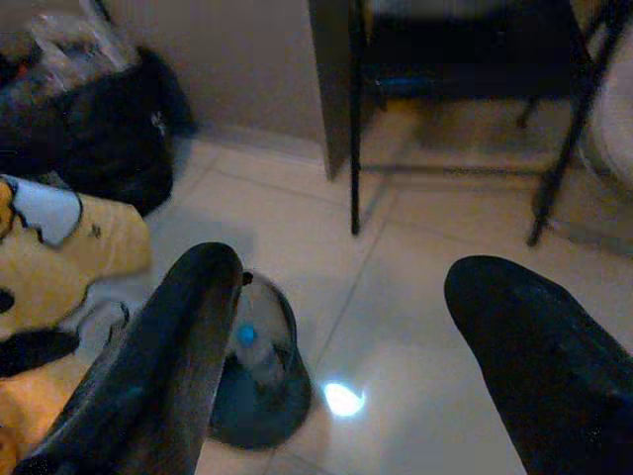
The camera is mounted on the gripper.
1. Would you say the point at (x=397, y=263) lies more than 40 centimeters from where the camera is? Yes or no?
Yes.
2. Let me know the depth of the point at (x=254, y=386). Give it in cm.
75.7 centimeters.
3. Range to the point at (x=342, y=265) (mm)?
918 millimeters.
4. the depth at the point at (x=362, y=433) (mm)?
715 millimeters.
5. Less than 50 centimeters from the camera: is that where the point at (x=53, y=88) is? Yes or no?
No.
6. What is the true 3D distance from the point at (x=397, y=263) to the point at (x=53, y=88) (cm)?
86.7 centimeters.
